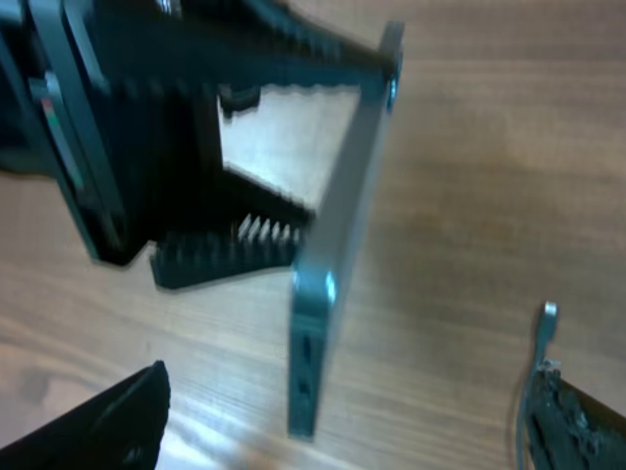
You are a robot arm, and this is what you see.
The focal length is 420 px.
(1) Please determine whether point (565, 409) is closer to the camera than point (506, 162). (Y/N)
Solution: Y
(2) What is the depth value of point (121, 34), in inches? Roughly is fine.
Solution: Maybe 4 inches.
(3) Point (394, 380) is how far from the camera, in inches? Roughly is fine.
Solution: Maybe 14 inches.
